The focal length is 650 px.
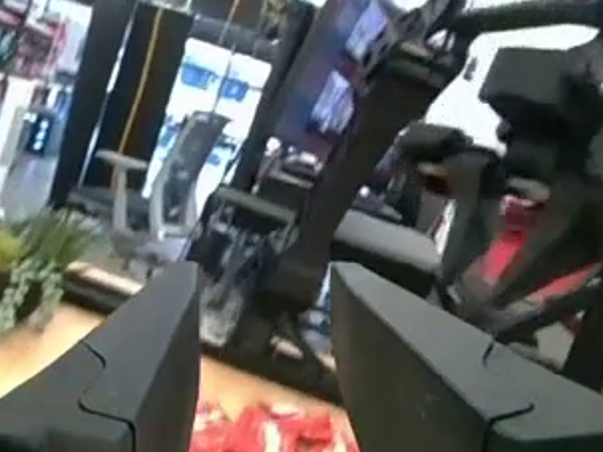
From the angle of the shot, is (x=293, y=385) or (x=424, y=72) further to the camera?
(x=293, y=385)

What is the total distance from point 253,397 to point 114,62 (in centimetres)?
301.2

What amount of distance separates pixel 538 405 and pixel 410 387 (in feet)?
0.052

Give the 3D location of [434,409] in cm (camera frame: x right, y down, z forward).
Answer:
(1.4, 1.9, 7.3)

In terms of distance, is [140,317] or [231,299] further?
[231,299]

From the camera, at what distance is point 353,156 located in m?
0.705

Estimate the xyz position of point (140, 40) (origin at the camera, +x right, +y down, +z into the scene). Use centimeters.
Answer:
(-86.6, -99.4, 332.7)

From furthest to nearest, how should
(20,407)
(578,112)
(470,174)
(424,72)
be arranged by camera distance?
(424,72) > (470,174) > (578,112) > (20,407)

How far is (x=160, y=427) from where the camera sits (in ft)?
0.249

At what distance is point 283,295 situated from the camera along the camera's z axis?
0.762 metres

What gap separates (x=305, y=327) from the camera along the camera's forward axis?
0.816 meters

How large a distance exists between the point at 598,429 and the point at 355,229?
4.455 feet

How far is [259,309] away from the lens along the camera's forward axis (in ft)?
2.543

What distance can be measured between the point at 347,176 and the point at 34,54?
419.1 cm

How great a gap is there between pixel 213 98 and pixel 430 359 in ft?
13.148

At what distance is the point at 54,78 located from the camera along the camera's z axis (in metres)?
4.317

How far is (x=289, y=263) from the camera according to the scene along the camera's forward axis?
0.740 m

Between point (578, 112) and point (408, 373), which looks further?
point (578, 112)

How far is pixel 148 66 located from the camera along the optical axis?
334.2 cm

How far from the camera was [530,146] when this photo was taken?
15.77 inches

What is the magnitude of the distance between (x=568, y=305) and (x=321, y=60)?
67.3 centimetres

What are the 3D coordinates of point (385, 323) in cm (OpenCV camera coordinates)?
(1.0, 1.2, 8.5)

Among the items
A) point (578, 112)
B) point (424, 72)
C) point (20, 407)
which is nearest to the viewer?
point (20, 407)
